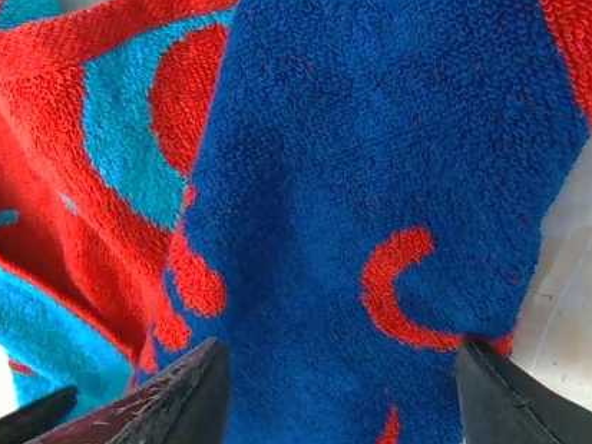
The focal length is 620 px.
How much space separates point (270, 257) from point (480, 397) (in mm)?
62

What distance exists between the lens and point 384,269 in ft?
0.459

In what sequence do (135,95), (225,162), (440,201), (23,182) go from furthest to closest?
1. (23,182)
2. (135,95)
3. (225,162)
4. (440,201)

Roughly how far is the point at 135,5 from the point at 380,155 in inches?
3.01

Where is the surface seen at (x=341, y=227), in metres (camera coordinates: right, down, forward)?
(0.011, 0.001, 0.143)

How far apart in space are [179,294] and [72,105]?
58 mm

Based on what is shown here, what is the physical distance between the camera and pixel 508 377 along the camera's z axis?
110mm

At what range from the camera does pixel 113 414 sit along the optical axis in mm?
99

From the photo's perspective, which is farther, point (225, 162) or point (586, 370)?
point (225, 162)

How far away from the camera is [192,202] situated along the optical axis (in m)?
0.158

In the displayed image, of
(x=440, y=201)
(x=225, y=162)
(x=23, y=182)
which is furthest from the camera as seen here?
(x=23, y=182)

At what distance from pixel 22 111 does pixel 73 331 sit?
92 millimetres

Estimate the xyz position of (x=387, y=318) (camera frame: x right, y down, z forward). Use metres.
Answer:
(0.022, 0.023, 0.144)

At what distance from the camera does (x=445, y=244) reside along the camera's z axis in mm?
131

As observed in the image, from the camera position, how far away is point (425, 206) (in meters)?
0.130

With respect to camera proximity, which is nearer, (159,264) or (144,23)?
(144,23)

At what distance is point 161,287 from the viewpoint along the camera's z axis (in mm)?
176

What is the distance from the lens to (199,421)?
0.119m

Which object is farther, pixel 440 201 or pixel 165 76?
pixel 165 76

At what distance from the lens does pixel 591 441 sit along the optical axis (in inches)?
3.10

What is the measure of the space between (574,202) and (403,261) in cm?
3.8

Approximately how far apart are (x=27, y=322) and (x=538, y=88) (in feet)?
0.676

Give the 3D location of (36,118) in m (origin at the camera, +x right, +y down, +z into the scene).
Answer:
(-0.069, -0.028, 0.178)
